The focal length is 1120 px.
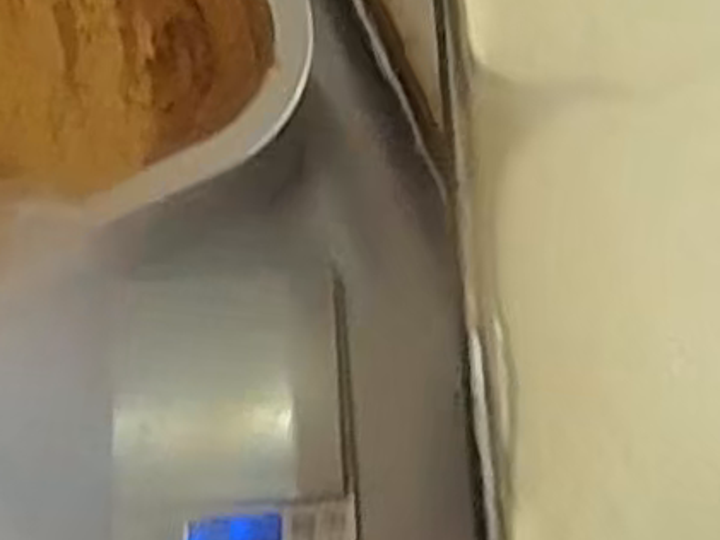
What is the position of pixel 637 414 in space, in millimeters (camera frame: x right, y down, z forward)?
(101, 53, 404)

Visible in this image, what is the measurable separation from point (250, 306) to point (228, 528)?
9.6 centimetres

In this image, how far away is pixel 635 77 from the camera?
41.5 centimetres

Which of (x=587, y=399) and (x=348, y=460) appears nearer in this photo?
(x=587, y=399)

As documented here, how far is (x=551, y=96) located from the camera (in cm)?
41.8

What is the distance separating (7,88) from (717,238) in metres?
0.294

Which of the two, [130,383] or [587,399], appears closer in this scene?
[587,399]

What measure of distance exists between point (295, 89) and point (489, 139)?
83 millimetres

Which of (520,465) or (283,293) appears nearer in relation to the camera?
(520,465)

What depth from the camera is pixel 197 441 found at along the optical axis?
1.628ft

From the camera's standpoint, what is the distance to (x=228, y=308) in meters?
0.497

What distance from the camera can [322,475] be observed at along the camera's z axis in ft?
1.597

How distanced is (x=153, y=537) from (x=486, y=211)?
0.208 metres

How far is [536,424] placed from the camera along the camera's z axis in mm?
405

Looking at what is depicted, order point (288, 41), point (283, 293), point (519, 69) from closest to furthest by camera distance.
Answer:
1. point (288, 41)
2. point (519, 69)
3. point (283, 293)

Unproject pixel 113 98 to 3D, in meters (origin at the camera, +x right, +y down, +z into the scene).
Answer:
(-0.101, -0.071, 0.464)

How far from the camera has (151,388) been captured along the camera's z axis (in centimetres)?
50.0

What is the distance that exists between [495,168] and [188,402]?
0.177 metres

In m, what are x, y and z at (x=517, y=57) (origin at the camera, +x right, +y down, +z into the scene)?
(0.060, -0.081, 0.421)

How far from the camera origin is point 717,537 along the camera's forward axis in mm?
393

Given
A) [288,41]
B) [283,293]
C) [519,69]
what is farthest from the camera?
[283,293]

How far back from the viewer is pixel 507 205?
41.6 cm

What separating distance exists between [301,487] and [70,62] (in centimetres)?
20.4
